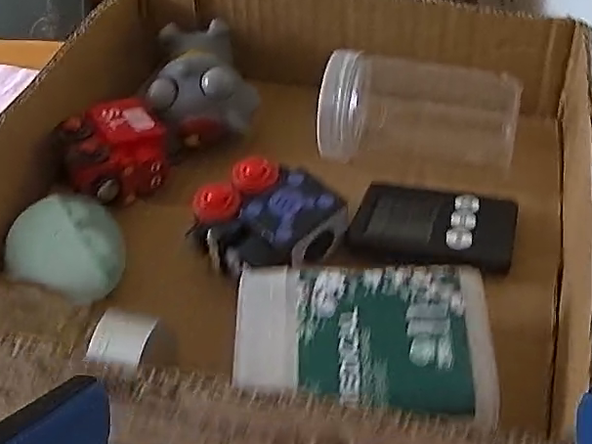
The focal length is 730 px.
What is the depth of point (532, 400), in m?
0.258
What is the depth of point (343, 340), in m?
0.230
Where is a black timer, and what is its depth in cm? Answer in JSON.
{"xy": [435, 229], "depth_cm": 30.4}
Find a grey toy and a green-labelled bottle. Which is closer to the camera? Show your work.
Grey toy: pixel (200, 82), depth: about 34.5 cm
Green-labelled bottle: pixel (371, 341), depth: about 22.9 cm
Compare the depths: 22.9 < 34.5
Closer: green-labelled bottle
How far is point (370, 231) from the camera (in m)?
0.300
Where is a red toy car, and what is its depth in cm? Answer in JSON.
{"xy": [117, 155], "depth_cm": 31.9}
